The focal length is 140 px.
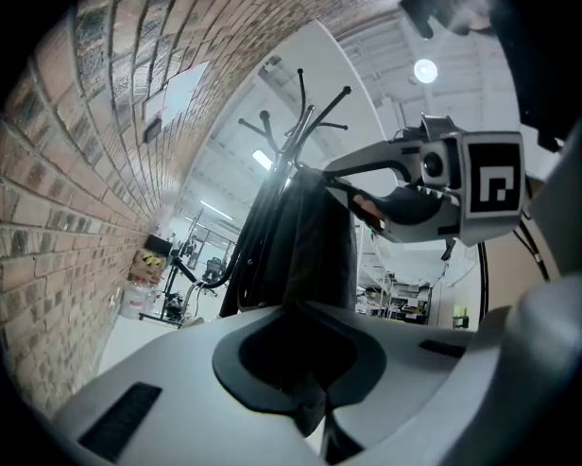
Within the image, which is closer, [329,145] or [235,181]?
[329,145]

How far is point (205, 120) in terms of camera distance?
0.974m

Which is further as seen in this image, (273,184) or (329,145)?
(329,145)

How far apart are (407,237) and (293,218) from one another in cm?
13.4

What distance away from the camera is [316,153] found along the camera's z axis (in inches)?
72.78

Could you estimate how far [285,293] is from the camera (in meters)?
0.149

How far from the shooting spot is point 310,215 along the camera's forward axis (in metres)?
0.168

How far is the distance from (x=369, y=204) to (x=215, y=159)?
3.273 meters

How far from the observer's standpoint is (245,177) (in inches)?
115.21

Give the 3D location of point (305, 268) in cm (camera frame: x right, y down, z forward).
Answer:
(1.5, 3.8, 14.6)

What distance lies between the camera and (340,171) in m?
0.147

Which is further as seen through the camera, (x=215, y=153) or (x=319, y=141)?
(x=215, y=153)

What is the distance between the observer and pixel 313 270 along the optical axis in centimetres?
14.4

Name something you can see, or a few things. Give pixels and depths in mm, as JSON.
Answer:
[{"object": "bag", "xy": [304, 241], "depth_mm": 158}]

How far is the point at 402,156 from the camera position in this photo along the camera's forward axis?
0.109 meters

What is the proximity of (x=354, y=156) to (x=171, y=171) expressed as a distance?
1.698 meters

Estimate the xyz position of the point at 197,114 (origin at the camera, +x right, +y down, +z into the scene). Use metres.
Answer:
(-0.637, -0.814, 0.710)

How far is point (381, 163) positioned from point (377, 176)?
2.106 meters
